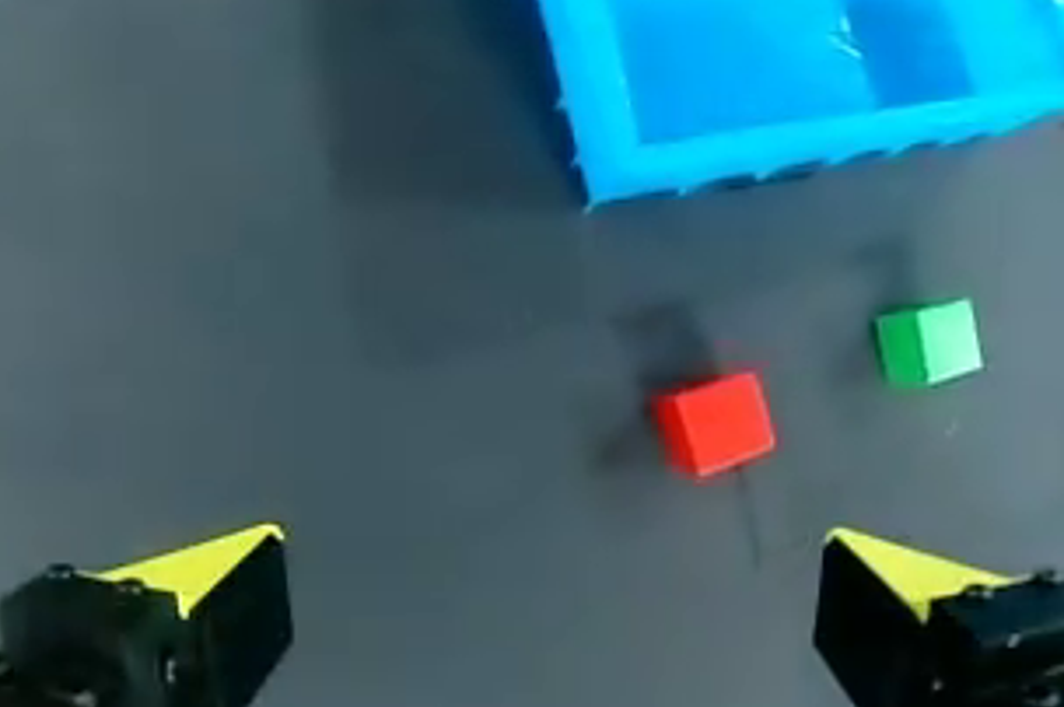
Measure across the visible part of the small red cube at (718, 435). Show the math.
Real span ≈ 3.0 cm
Opposite edges: (702, 382), (728, 466)
Span in the image = √((728 - 702)² + (466 - 382)²) = 88 px
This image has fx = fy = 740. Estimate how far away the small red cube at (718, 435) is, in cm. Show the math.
Distance = focal length · real span / span in the image = 740 · 3.0 / 88 = 25.2 cm
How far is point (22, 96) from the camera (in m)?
0.25
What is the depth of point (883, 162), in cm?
29.7
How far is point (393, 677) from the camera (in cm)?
23.3
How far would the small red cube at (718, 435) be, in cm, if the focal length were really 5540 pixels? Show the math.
Distance = focal length · real span / span in the image = 5540 · 3.0 / 88 = 188.9 cm
